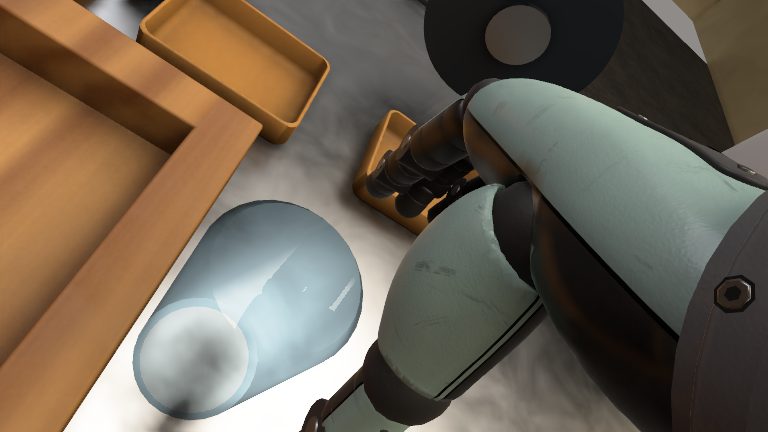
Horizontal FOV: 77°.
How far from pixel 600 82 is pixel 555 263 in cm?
366.6

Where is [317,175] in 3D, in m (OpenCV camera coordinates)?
(-0.052, -0.031, 0.374)

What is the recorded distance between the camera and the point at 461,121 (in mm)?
143

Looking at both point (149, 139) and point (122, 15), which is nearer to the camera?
point (149, 139)

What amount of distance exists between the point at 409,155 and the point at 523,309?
96 mm

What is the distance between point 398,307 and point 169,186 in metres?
0.180

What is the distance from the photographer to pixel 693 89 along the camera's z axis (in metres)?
4.564

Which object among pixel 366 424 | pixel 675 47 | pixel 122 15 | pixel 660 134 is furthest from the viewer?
pixel 675 47

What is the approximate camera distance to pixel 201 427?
0.254 m

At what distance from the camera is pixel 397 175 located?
0.625ft

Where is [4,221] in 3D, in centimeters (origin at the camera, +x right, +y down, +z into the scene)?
(-17.7, 0.3, 22.5)

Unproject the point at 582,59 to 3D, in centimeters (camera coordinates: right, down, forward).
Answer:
(17.8, -14.0, 43.4)

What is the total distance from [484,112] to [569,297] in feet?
0.190

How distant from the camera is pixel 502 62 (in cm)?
45.4

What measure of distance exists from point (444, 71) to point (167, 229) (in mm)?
331

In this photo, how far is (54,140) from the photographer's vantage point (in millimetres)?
254

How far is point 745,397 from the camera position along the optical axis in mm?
45

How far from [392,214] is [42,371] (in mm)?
254

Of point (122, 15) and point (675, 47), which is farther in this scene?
point (675, 47)

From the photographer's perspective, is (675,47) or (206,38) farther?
(675,47)

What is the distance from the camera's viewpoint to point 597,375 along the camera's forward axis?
0.070 m

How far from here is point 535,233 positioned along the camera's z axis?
0.082 meters

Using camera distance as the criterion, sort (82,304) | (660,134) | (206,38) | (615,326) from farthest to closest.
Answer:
(206,38) → (82,304) → (660,134) → (615,326)
